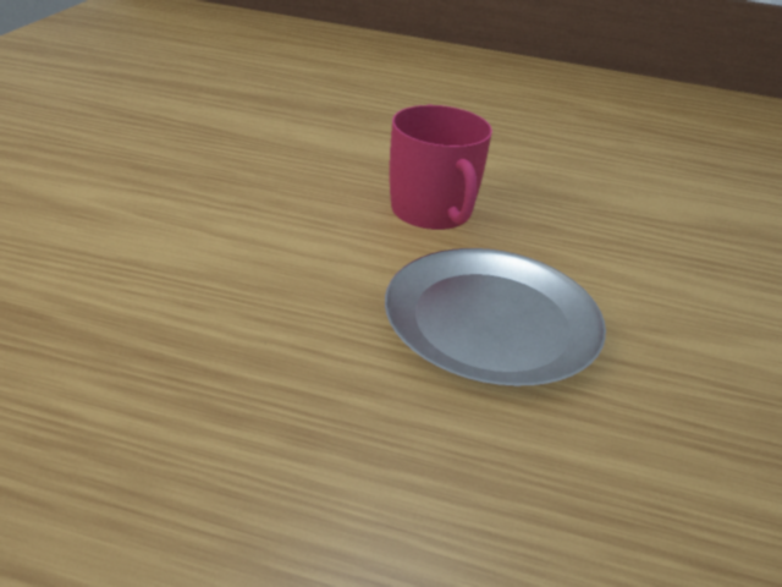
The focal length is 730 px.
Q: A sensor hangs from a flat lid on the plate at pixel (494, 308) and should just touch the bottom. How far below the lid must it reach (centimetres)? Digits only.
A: 1
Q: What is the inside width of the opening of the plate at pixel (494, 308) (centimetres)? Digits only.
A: 17
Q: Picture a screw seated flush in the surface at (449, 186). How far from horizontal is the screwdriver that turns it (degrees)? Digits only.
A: 3
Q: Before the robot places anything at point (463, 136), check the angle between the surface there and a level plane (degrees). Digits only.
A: 89
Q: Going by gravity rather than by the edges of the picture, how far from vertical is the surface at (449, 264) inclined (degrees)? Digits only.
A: 69
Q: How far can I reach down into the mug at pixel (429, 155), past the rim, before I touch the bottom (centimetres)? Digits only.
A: 8
